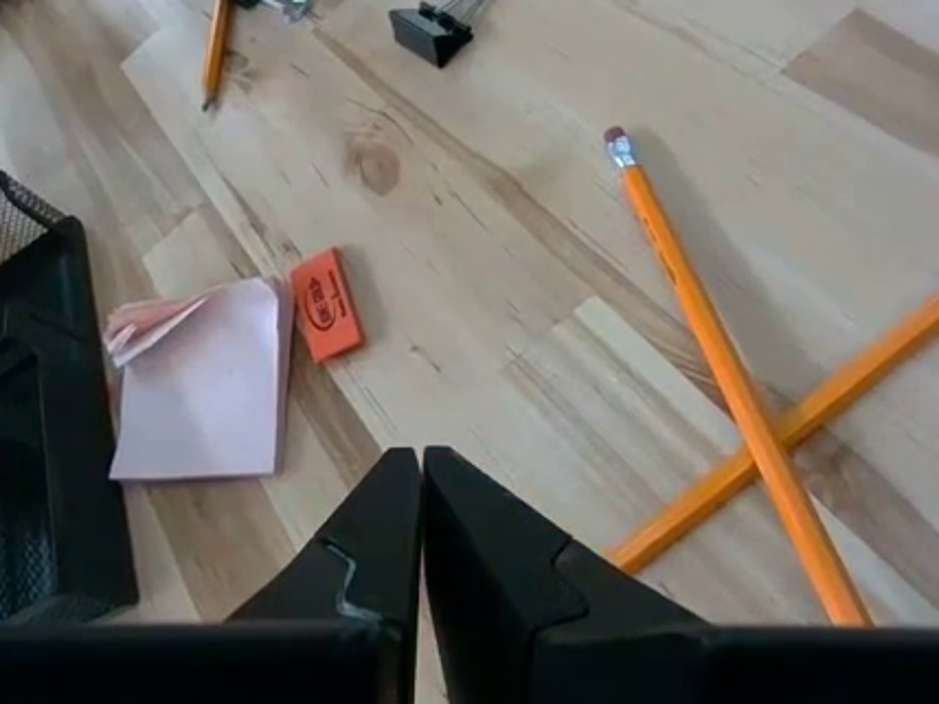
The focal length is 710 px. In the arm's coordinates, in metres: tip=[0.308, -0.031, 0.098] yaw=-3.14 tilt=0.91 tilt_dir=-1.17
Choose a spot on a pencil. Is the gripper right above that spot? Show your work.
Pencil: at (808, 534)
Where the gripper would land: (586, 589)
Error right in the image ~ 0.057 m
Error up in the image ~ 0.008 m
Image right, in the arm's axes = (cos(yaw), sin(yaw)) = (cos(-3.14), sin(-3.14)) = (-1.000, -0.002)
Image up, in the arm's axes = (-sin(yaw), cos(yaw)) = (0.002, -1.000)
Move = error right * image right + error up * image up = 0.057 * (-1.000, -0.002) + 0.008 * (0.002, -1.000) = (-0.057, -0.008) m
Target = tip + move = (0.308, -0.031) + (-0.057, -0.008) = (0.251, -0.039) m
Distance to move = sqrt((-0.057)**2 + (-0.008)**2) = 0.058 m
Lined up (within 0.02 m)? 0.058 >= 0.02, so no
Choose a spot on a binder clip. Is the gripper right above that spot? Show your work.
Binder clip: at (433, 29)
Where the gripper would land: (586, 589)
Error right in the image ~ -0.029 m
Error up in the image ~ 0.225 m
Image right, in the arm's axes = (cos(yaw), sin(yaw)) = (cos(-3.14), sin(-3.14)) = (-1.000, -0.002)
Image up, in the arm's axes = (-sin(yaw), cos(yaw)) = (0.002, -1.000)
Move = error right * image right + error up * image up = -0.029 * (-1.000, -0.002) + 0.225 * (0.002, -1.000) = (0.029, -0.225) m
Target = tip + move = (0.308, -0.031) + (0.029, -0.225) = (0.337, -0.256) m
Distance to move = sqrt(0.029**2 + (-0.225)**2) = 0.227 m
Lined up (within 0.02 m)? 0.227 >= 0.02, so no
